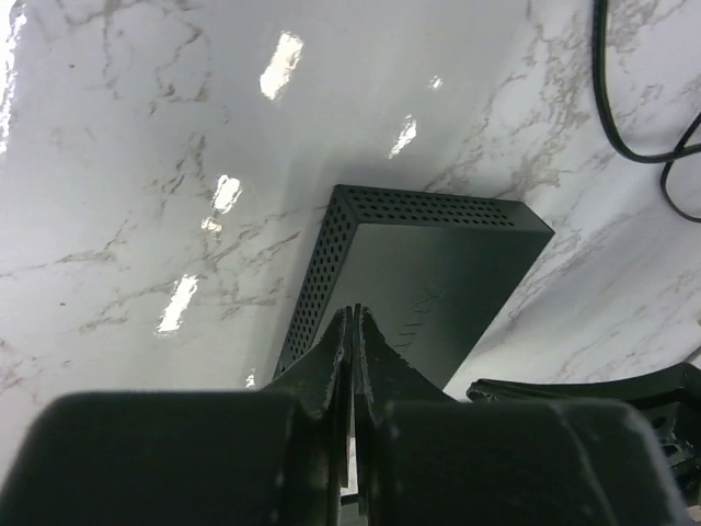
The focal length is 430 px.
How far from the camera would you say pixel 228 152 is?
13.8cm

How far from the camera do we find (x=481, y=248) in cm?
17.7

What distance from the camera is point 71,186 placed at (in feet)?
0.419

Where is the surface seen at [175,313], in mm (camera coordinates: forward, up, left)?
(177, -20, 75)

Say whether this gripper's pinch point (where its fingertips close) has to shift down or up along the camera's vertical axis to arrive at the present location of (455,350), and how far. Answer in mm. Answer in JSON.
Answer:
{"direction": "down", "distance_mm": 27}

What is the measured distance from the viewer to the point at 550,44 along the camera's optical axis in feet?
0.501

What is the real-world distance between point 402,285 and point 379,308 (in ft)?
0.047

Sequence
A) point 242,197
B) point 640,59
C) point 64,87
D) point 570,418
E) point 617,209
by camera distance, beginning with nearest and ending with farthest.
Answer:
point 570,418, point 64,87, point 242,197, point 640,59, point 617,209

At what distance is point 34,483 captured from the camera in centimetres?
3.0

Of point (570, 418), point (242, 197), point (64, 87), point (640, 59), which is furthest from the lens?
point (640, 59)

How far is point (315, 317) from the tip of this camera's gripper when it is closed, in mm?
34

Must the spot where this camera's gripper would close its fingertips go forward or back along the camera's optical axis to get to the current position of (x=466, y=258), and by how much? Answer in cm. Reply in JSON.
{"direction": "forward", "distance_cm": 2.8}

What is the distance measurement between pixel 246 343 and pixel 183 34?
0.136 metres

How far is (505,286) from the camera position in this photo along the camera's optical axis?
7.96 inches

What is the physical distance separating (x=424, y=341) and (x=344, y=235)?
0.277 ft

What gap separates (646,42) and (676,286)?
256mm

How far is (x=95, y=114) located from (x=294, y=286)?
0.100 metres

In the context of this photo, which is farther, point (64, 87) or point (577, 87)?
point (577, 87)

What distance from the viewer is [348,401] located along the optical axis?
0.083 m

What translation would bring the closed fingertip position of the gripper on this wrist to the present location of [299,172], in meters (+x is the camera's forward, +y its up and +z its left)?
(0.003, 0.051, 0.019)

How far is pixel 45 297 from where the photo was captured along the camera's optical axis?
150 millimetres

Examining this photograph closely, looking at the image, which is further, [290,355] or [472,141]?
[290,355]

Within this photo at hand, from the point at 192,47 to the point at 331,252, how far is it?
0.081m

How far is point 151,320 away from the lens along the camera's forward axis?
17.4cm

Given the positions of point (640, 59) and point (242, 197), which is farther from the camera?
point (640, 59)

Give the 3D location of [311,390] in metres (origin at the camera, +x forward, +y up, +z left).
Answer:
(0.081, -0.024, 0.009)

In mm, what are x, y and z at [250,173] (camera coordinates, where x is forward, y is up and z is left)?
(146, 31, 36)
